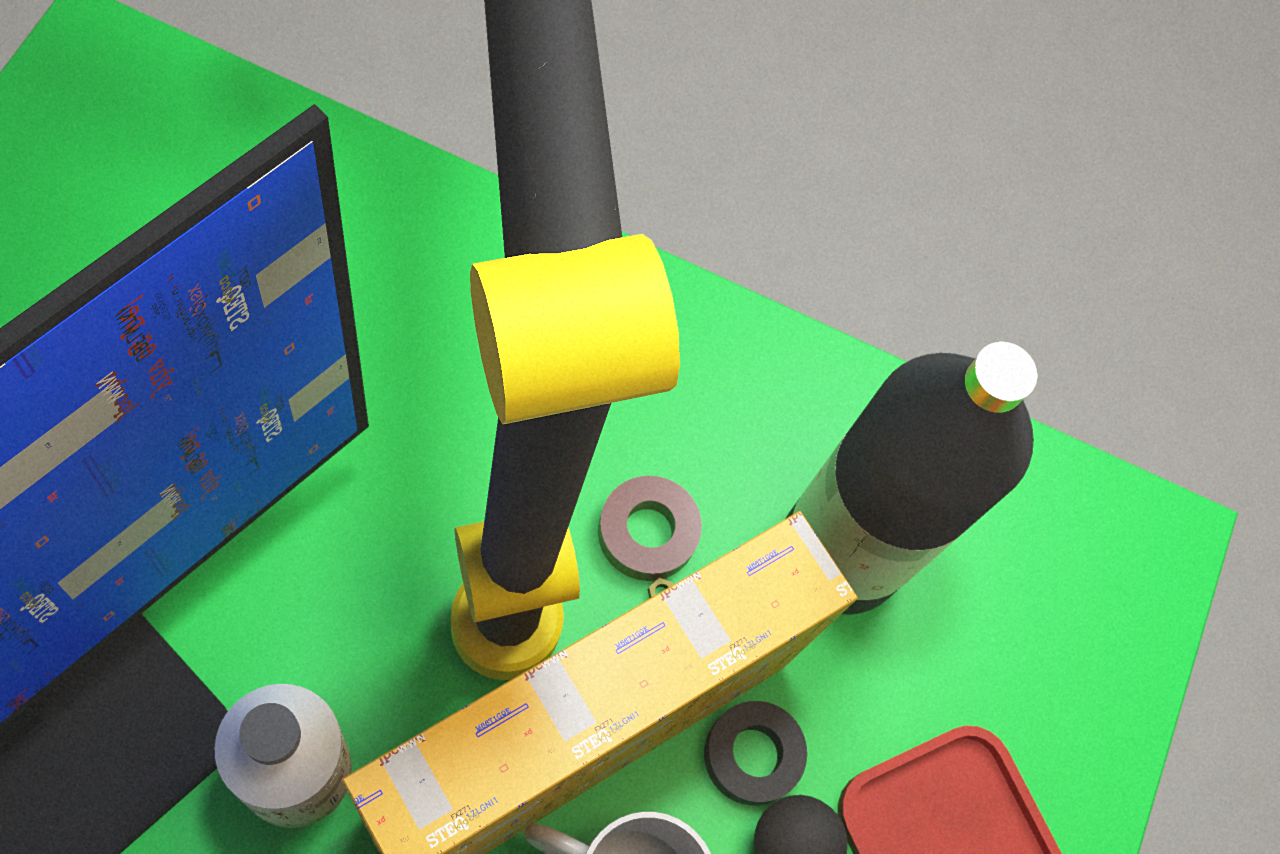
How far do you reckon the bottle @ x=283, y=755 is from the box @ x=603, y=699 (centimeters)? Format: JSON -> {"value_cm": 16.8}
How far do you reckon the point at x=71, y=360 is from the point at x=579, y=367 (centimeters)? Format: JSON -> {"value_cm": 22.5}
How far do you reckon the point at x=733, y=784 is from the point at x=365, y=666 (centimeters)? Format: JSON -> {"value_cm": 24.1}
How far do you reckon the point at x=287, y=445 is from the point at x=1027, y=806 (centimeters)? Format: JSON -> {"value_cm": 51.0}
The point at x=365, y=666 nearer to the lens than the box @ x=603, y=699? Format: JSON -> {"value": false}
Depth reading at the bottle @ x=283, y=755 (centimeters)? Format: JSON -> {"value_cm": 75.5}
